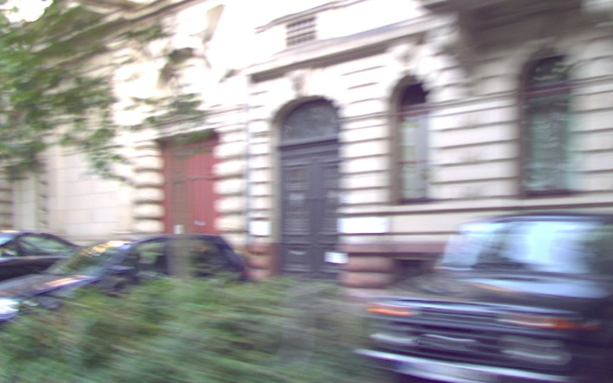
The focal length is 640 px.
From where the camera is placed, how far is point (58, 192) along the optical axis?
65.5 ft

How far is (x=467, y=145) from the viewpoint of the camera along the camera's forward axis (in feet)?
34.5

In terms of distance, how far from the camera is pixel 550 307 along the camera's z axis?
4.01m

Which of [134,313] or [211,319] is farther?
[134,313]

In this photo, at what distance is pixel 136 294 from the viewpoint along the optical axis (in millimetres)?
7822

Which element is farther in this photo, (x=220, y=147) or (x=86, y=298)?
(x=220, y=147)

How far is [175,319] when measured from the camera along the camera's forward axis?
7363 mm

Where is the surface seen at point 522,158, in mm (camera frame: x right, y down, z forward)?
(3500, -527, 10162)

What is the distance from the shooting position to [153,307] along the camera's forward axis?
7.69 m

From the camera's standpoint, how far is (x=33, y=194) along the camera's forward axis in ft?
72.2

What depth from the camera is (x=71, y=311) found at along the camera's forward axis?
7.25m

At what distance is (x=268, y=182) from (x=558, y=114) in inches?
250

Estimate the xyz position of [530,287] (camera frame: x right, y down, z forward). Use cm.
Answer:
(164, 67, 453)

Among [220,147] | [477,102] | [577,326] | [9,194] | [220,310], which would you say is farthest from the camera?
[9,194]

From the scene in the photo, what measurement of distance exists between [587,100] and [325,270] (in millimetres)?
5932

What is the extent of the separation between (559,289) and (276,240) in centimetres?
995

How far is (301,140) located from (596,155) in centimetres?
738

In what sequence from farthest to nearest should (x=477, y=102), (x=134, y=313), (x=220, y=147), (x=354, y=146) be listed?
(x=220, y=147) → (x=354, y=146) → (x=477, y=102) → (x=134, y=313)

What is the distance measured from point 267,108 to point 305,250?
3.08 metres

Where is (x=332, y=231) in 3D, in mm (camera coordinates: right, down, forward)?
(546, 777, 13035)

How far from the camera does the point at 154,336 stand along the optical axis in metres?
7.99

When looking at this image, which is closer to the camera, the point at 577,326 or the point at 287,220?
the point at 577,326

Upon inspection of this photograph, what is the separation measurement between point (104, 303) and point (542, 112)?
7.31m
